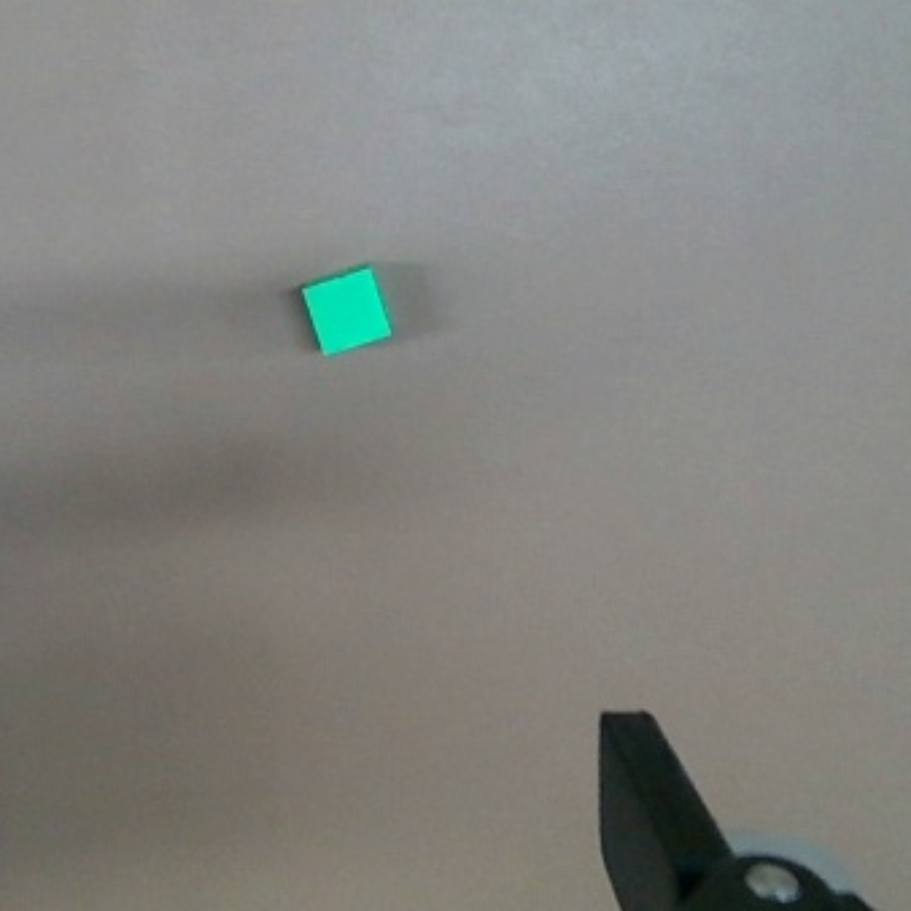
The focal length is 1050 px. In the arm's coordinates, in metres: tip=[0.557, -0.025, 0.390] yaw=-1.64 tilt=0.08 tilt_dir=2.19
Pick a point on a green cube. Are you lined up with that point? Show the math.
Green cube: at (346, 311)
Going straight down, the gripper lands at: (381, 344)
Error right in the picture ≈ -0.017 m
Error up in the picture ≈ 0.022 m
Picture right, in the arm's axes = (cos(yaw), sin(yaw)) = (cos(-1.64), sin(-1.64)) = (-0.069, -0.998)
Picture up, in the arm's axes = (-sin(yaw), cos(yaw)) = (0.998, -0.069)
Move = error right × picture right + error up × picture up = -0.017 × (-0.069, -0.998) + 0.022 × (0.998, -0.069) = (0.023, 0.015) m
Target = tip + move = (0.557, -0.025) + (0.023, 0.015) = (0.580, -0.010) m
Length of the move = √(0.023² + 0.015²) = 0.027 m
Lined up (within 0.02 m)? 0.027 ≥ 0.02, so no
